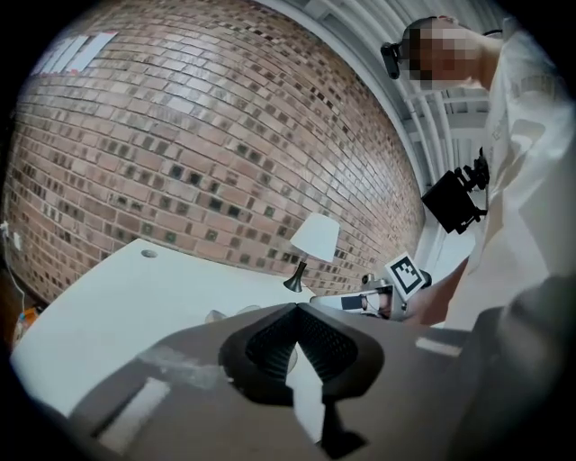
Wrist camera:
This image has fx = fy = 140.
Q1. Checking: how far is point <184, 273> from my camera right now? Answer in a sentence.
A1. The estimated depth of point <184, 273> from the camera is 36 cm.

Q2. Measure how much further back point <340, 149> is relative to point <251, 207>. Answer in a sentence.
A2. Behind point <251, 207>, at a greater camera distance, sits point <340, 149>, by 14 cm.

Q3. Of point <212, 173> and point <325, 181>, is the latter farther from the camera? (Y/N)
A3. Y

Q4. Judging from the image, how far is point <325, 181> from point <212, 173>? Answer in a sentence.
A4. distance from point <325, 181> to point <212, 173> is roughly 54 cm

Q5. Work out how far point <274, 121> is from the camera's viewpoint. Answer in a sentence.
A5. The depth of point <274, 121> is 50 cm.

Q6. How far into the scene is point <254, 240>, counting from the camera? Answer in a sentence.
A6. Point <254, 240> lies at roughly 59 cm from the camera.

